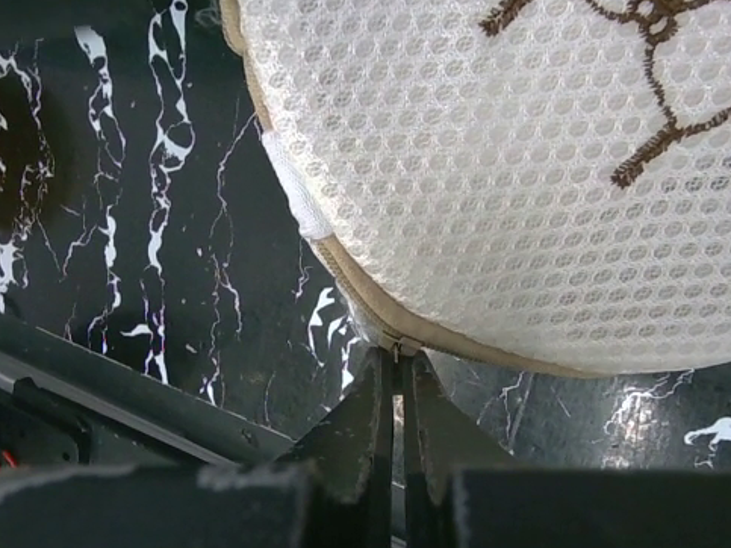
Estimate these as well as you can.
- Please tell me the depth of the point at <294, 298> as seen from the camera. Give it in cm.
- I'd say 29.3 cm.
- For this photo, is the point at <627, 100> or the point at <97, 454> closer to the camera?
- It's the point at <627, 100>.
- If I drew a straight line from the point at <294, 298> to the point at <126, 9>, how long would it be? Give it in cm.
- Just about 17.1 cm.
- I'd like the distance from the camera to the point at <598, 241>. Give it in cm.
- Close to 11.1 cm.
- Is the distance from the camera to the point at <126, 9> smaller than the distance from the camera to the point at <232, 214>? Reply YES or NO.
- YES
